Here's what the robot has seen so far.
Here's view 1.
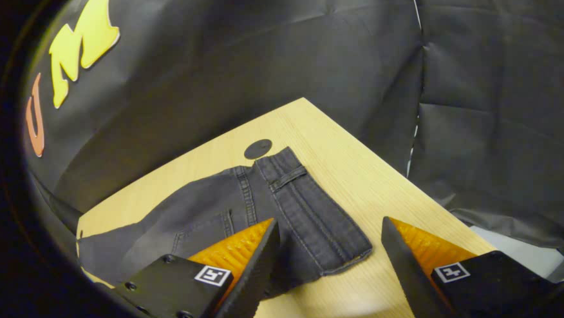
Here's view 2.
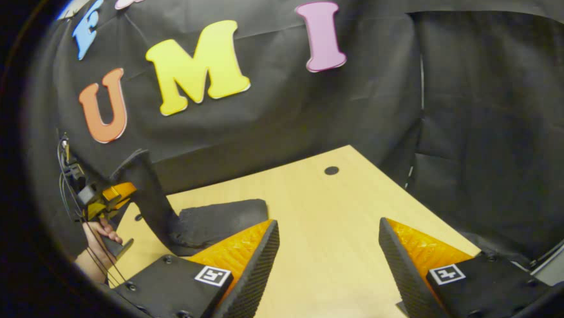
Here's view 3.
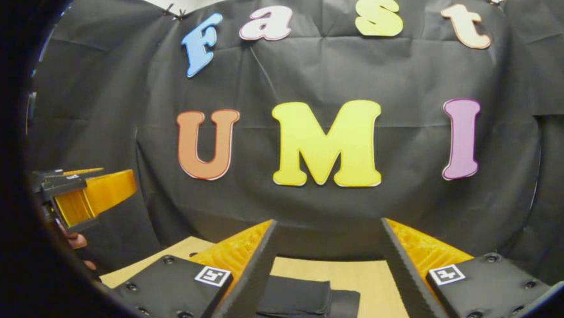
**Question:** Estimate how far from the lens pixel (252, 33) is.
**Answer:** The distance between the lens and pixel (252, 33) is 64.8 cm.

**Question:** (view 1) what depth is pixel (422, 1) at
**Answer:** Pixel (422, 1) lies at roughly 31.5 cm from the camera.

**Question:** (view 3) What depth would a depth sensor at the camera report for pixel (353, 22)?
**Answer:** Along the camera's viewing axis, pixel (353, 22) is 54.2 cm out.

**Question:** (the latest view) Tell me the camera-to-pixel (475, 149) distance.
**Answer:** The camera sees pixel (475, 149) at a depth of 45.8 cm.

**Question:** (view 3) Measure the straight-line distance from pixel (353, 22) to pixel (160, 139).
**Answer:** In the real scene, pixel (353, 22) and pixel (160, 139) are separated by 90.4 cm, point to point.

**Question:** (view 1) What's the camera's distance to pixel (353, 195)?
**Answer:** Pixel (353, 195) has a depth from the camera of 24.7 cm.

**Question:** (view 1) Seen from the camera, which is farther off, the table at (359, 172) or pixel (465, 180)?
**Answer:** Comparing how far the table at (359, 172) and pixel (465, 180) are from the camera, the farther is pixel (465, 180).

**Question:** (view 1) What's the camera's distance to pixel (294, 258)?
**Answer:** From where the picture was taken, pixel (294, 258) is about 19.0 cm away.

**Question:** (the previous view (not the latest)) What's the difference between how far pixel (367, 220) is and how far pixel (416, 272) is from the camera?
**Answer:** Relative to the camera, pixel (367, 220) is deeper than pixel (416, 272) by 37.9 cm.

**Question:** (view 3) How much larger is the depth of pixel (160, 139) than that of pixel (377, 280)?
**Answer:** Behind pixel (377, 280), at a greater camera distance, sits pixel (160, 139), by 26.4 cm.

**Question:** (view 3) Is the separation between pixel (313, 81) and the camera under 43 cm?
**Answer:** no

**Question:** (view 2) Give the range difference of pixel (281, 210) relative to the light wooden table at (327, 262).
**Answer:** Taking the light wooden table at (327, 262) as the reference, pixel (281, 210) is farther away by 18.5 cm.

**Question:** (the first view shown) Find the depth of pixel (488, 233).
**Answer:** The z-distance from the camera to pixel (488, 233) is 53.7 cm.

